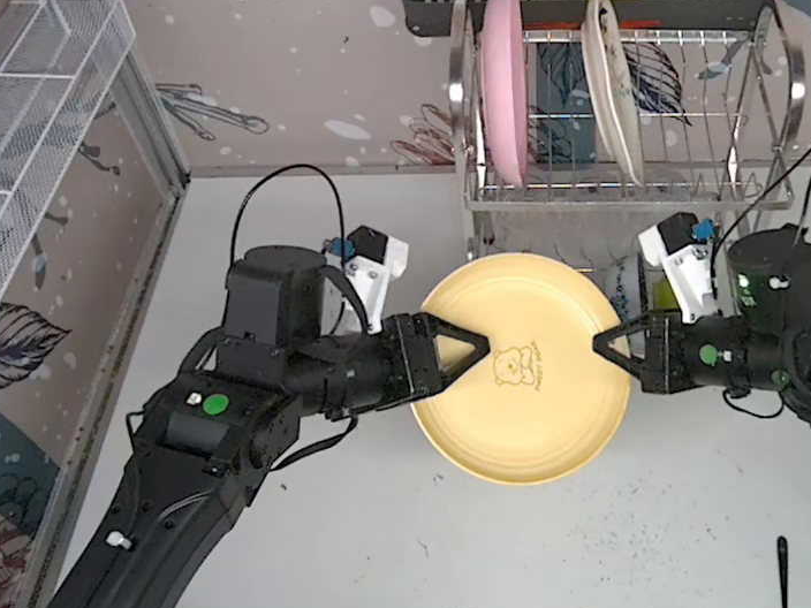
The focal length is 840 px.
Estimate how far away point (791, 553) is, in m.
0.874
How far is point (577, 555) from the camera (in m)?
0.875
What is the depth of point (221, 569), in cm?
86.9
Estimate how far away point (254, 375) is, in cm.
57.2
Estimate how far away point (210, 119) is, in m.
1.214
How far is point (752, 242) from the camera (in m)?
0.631
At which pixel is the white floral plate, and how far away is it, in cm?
(606, 40), 86.2 cm
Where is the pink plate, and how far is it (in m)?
(502, 52), 0.712 m
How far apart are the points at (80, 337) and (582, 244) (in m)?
0.638
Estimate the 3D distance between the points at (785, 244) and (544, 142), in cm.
68.6
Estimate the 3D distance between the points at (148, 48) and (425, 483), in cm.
68.2
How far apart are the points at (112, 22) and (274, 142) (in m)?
0.361
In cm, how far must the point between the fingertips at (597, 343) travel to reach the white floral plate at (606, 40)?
31.6
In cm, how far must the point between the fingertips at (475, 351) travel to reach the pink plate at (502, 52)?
25.9
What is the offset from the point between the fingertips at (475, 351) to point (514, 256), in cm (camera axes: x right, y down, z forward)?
3.4, -8.3, 1.9
